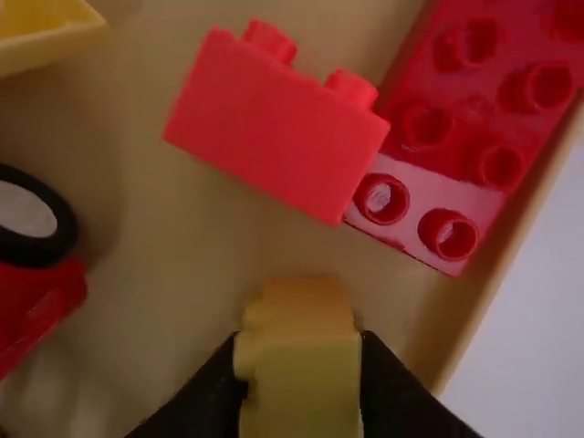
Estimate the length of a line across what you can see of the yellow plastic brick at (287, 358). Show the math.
True size ≈ 2.4 cm
Edges: (233, 360), (359, 357)
Apparent size = √((359 − 233)² + (360 − 357)²) = 126 px
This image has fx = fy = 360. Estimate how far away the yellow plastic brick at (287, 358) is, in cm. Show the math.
Depth = focal length × true size ÷ apparent size = 360 × 2.4 ÷ 126 = 6.9 cm
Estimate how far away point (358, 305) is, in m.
0.10
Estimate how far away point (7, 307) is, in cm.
6.9
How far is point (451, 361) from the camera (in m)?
0.09
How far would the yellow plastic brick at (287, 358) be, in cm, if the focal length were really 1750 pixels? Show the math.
Depth = focal length × true size ÷ apparent size = 1750 × 2.4 ÷ 126 = 33.3 cm
